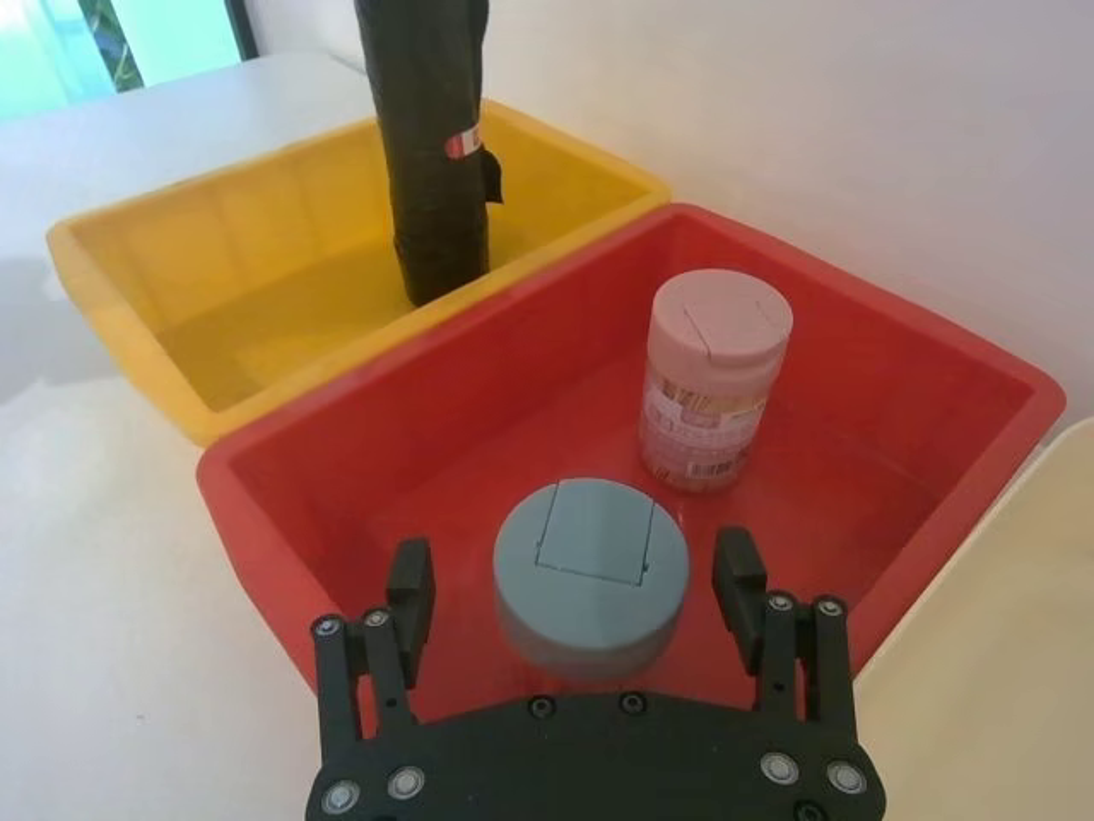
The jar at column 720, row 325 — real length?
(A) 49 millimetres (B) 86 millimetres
B

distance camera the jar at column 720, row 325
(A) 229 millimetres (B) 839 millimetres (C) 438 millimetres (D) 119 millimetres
A

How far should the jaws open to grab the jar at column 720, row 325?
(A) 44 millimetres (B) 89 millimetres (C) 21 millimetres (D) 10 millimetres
A

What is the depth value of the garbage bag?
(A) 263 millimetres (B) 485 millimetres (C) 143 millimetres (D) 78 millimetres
A

